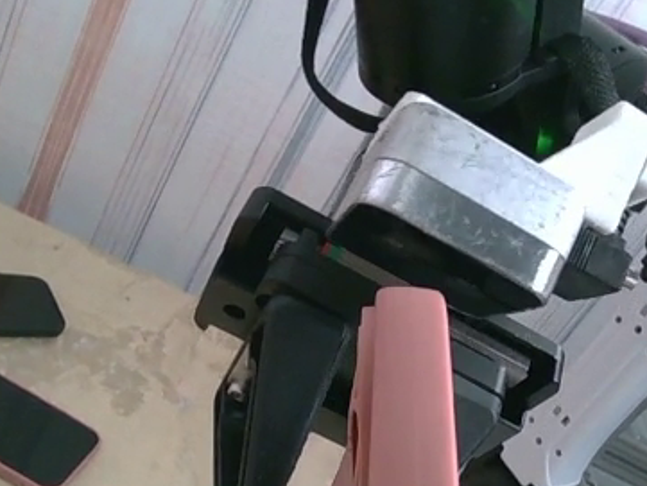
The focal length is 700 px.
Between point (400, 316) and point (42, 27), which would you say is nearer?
point (400, 316)

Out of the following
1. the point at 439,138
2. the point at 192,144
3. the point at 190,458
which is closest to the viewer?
the point at 439,138

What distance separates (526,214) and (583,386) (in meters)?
0.44

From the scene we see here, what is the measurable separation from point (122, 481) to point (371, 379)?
501 mm

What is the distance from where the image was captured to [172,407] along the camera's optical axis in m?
0.64

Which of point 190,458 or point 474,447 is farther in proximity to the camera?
point 190,458

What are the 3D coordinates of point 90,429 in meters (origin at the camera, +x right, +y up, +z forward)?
(-0.181, -0.146, 0.555)

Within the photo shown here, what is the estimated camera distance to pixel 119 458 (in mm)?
557

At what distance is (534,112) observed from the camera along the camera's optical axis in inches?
9.22

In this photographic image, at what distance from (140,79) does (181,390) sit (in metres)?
0.33

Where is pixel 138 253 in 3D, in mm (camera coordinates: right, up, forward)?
(-217, -15, 860)

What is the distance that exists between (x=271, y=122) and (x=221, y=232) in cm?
14.5

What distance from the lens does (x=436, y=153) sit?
130mm

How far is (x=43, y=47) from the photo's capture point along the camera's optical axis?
2.521 ft

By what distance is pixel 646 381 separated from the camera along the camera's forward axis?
48.6cm

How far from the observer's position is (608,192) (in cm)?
14.1

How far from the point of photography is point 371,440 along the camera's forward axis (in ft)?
0.27

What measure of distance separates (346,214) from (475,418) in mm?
70

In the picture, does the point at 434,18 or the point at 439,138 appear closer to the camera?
the point at 439,138

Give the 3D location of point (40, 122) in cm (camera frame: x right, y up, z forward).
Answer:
(-30.3, 12.8, 80.2)

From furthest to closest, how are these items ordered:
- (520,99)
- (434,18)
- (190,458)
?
(190,458) > (520,99) > (434,18)

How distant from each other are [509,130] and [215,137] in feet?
1.94

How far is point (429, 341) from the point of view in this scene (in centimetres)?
9.3
